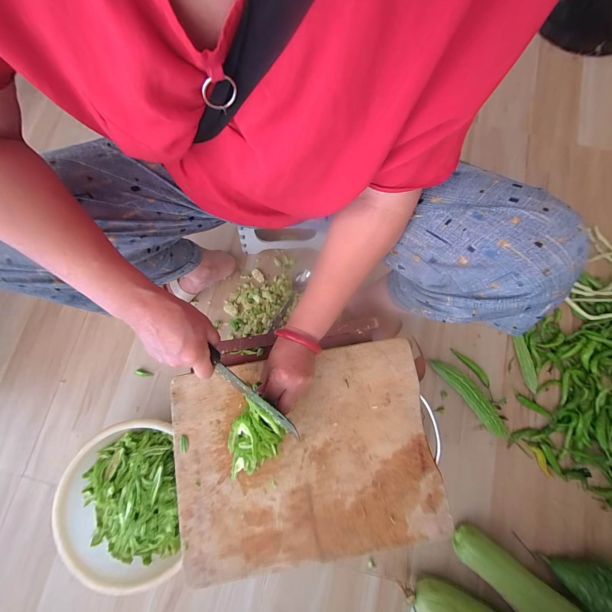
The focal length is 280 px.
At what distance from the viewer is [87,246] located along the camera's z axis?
0.881 ft

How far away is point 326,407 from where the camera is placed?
1.440 feet

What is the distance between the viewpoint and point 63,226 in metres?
0.258

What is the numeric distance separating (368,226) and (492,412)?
562 mm

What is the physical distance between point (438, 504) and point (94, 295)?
52.5 centimetres

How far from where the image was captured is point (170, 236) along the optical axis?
0.435 m

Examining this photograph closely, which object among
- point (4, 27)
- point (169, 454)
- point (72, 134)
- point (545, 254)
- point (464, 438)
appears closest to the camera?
point (4, 27)

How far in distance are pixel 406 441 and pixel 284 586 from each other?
0.467m

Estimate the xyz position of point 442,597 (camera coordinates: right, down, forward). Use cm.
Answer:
(26.2, 56.1, 53.0)

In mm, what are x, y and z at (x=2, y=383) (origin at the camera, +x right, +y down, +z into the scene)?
(-730, 187, 663)

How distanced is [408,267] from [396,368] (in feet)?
0.595

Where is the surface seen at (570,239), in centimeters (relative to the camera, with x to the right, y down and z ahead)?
(24.4, -6.2, 25.4)

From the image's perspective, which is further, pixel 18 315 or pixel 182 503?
pixel 18 315

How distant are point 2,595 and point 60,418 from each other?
14.16 inches

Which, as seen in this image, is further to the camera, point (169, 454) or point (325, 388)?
point (169, 454)

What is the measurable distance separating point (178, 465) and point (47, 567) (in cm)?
51.0

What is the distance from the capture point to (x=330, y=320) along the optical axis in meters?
0.385

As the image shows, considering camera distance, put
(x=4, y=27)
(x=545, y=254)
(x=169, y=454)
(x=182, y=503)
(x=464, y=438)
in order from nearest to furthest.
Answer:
(x=4, y=27) → (x=545, y=254) → (x=182, y=503) → (x=169, y=454) → (x=464, y=438)

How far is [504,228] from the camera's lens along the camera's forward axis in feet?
0.897

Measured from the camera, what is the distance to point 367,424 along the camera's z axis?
0.433m

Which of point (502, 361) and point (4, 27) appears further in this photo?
point (502, 361)

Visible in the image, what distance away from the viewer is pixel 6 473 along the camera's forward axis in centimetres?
62.7

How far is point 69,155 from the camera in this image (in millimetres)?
349
